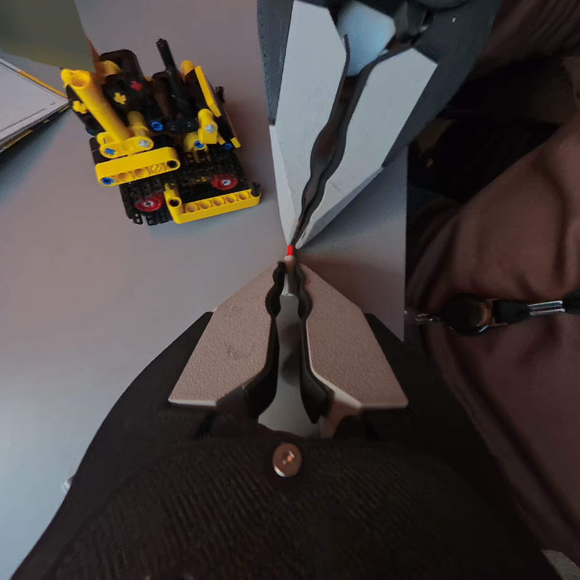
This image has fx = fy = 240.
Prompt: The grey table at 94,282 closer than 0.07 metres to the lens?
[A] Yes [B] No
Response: [B] No

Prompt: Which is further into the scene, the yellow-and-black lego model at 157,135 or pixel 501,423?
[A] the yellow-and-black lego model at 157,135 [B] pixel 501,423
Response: [B] pixel 501,423

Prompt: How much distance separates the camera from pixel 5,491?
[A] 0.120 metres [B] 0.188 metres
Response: [A] 0.120 metres

